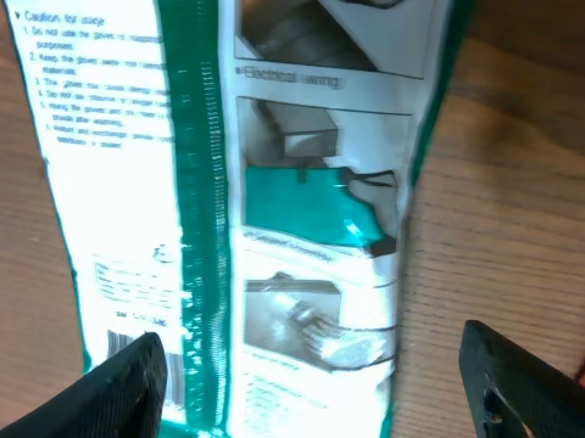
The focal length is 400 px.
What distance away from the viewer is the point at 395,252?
0.447ft

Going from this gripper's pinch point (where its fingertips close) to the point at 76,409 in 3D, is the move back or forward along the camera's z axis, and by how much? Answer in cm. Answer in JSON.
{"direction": "back", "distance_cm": 3.2}

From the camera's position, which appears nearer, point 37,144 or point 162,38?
point 162,38

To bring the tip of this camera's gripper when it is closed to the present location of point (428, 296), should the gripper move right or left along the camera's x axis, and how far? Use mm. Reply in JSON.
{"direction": "right", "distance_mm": 47}

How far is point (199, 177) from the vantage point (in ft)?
0.451

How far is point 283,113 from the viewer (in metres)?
0.123

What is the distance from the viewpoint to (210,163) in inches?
5.31

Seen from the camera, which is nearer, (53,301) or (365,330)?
(365,330)

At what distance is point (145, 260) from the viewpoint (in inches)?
6.18

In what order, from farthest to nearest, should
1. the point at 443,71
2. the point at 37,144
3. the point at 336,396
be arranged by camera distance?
the point at 336,396 > the point at 37,144 > the point at 443,71

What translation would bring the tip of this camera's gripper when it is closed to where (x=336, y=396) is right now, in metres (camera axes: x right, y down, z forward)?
(0.017, 0.042, 0.075)

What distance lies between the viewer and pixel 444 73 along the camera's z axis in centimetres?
11.1

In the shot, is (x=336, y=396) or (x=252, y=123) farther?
(x=336, y=396)

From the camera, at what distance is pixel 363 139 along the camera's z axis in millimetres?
122

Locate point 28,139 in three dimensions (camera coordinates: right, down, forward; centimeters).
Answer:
(-9.5, -2.9, 14.4)

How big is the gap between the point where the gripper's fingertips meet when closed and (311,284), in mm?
54

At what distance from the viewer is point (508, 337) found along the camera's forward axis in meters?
0.143

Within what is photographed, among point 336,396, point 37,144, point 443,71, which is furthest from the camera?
point 336,396

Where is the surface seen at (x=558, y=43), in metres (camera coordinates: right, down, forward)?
(0.071, -0.047, 0.102)

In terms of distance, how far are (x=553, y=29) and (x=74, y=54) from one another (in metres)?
0.141

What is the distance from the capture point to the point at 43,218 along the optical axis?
0.157 metres

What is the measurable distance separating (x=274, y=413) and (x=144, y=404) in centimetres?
11.0

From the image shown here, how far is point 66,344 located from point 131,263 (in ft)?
0.212

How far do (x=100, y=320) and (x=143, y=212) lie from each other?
0.062 metres

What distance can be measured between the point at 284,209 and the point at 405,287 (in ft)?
0.170

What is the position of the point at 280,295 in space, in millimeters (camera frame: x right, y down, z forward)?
(-4, 29, 153)

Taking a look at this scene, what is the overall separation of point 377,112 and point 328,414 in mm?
133
